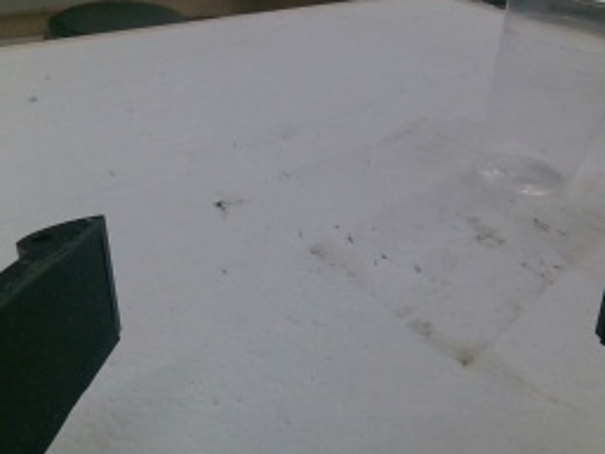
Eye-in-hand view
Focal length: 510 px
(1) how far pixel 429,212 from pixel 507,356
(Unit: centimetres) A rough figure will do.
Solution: Around 8 cm.
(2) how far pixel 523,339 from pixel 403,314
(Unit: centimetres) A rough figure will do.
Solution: Around 4 cm.
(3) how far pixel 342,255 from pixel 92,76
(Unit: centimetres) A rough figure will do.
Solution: Around 23 cm.
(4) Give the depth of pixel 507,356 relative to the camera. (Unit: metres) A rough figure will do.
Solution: Around 0.17 m.
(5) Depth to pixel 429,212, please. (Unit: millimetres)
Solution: Around 237 mm.
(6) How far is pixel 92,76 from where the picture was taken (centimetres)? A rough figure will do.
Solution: Around 33 cm.
